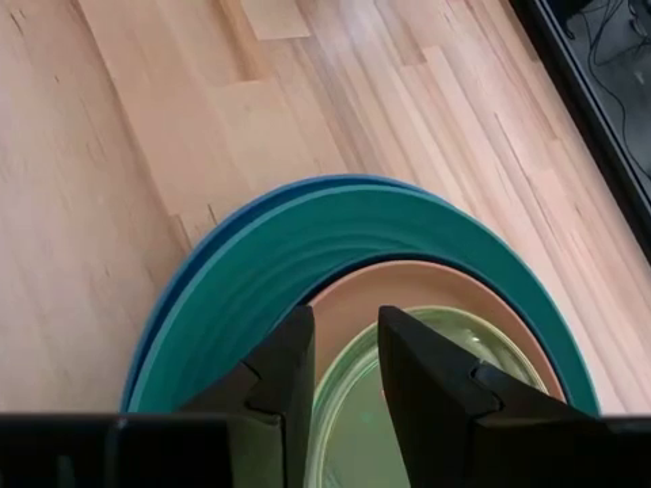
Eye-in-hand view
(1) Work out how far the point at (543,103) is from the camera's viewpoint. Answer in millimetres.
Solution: Looks like 406 mm.
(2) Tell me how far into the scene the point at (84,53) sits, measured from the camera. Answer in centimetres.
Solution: 21.0 cm, roughly.
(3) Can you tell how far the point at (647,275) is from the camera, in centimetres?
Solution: That's 40.6 cm.
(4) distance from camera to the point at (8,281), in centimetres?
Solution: 16.7 cm from the camera.
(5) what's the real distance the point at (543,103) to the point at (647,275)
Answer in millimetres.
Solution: Roughly 183 mm in a straight line.
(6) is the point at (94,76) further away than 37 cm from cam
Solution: no
